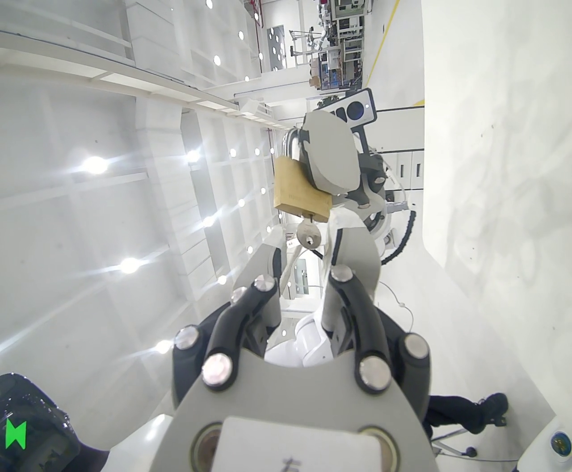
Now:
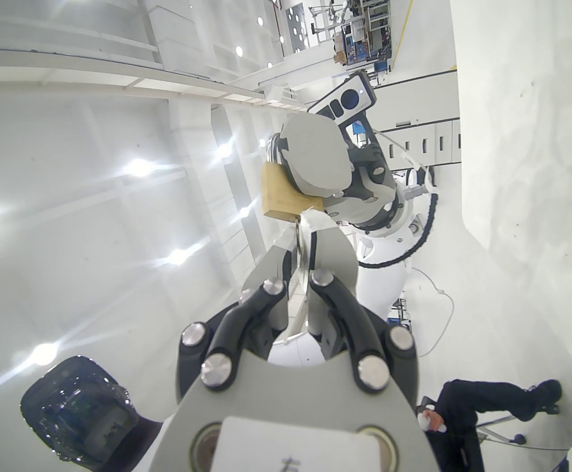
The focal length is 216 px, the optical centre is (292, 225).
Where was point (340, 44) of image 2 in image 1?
[316, 70]
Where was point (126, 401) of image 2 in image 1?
[65, 426]
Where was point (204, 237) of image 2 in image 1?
[161, 245]
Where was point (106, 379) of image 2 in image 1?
[42, 400]
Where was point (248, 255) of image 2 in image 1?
[208, 267]
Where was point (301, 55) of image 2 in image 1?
[278, 74]
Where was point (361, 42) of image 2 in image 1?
[335, 71]
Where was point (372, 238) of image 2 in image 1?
hidden
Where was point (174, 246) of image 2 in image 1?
[126, 253]
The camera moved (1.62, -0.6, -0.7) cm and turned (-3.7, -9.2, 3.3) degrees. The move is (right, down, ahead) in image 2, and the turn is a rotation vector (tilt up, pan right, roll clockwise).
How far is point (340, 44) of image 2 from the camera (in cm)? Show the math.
Same point in image 1: (316, 70)
Lens distortion: too large to triangulate
Estimated depth: about 420.2 cm
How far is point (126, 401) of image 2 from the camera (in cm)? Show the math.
Same point in image 1: (65, 426)
Lens distortion: too large to triangulate
Estimated depth: about 40.8 cm
